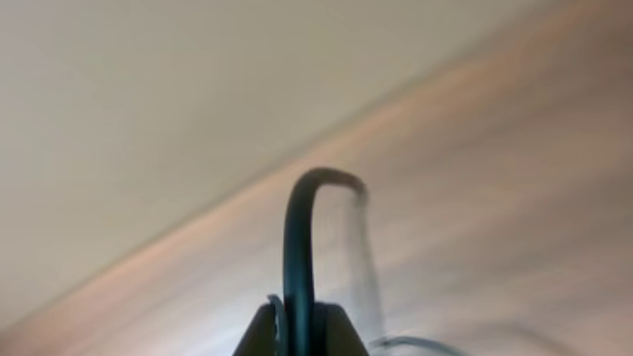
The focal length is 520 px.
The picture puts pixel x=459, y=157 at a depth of 53 centimeters.
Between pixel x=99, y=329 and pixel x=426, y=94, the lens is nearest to pixel x=426, y=94.
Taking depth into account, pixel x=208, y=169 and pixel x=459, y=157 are 31 centimeters apart.
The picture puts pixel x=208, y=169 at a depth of 65 centimeters.
